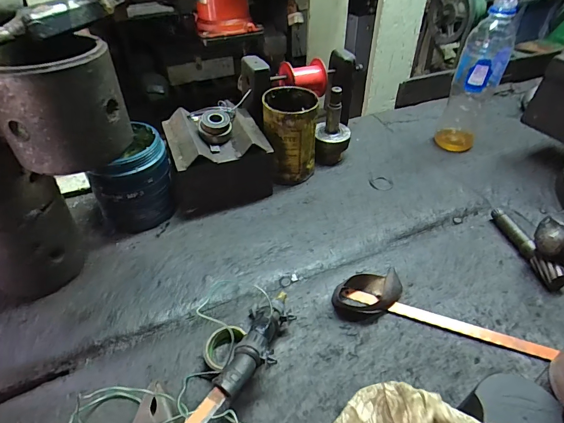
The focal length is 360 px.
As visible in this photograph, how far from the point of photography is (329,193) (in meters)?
0.50

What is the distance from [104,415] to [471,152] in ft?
1.98

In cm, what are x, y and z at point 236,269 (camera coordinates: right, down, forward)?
(-5.0, 6.4, 39.5)

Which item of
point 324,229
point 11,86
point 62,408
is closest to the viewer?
point 11,86

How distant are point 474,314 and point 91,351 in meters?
0.37

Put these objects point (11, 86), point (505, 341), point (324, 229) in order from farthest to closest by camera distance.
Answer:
point (324, 229), point (505, 341), point (11, 86)

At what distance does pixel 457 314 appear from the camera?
35.7cm

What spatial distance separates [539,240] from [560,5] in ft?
3.83

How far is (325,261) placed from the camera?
41.0 centimetres

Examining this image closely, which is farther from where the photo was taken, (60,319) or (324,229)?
(324,229)

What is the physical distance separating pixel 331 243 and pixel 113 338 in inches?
9.82

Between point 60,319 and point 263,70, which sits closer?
point 60,319

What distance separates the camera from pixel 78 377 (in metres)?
0.32

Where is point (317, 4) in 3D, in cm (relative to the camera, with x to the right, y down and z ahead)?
(9.3, -54.4, 94.0)

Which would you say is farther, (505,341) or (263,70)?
(263,70)

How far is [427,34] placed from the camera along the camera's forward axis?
0.97 m

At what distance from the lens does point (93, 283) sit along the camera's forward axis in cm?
38.1

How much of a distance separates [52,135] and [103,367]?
0.674 feet

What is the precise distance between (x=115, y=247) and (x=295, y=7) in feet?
2.78

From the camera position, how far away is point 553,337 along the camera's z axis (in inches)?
13.15

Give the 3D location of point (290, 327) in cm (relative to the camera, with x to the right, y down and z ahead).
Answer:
(0.9, 11.2, 34.6)

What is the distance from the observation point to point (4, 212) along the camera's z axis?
1.007ft

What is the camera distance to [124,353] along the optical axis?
1.085 feet
